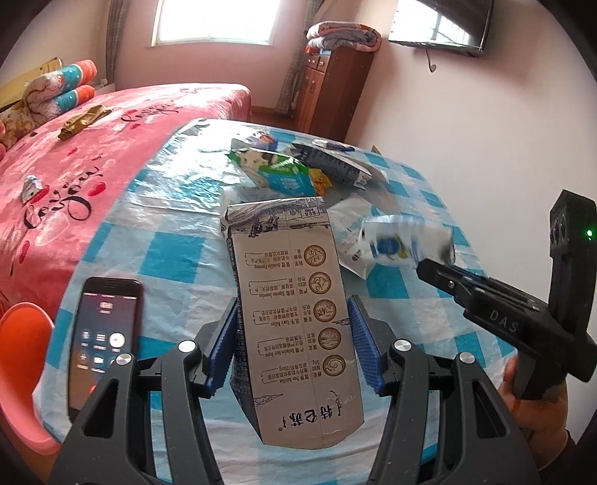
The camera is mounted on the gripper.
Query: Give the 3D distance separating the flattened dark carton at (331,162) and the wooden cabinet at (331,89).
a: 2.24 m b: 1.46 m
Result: b
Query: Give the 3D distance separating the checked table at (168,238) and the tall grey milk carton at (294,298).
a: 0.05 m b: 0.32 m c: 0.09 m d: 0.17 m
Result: d
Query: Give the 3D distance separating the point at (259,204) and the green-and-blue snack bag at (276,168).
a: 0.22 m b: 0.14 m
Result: b
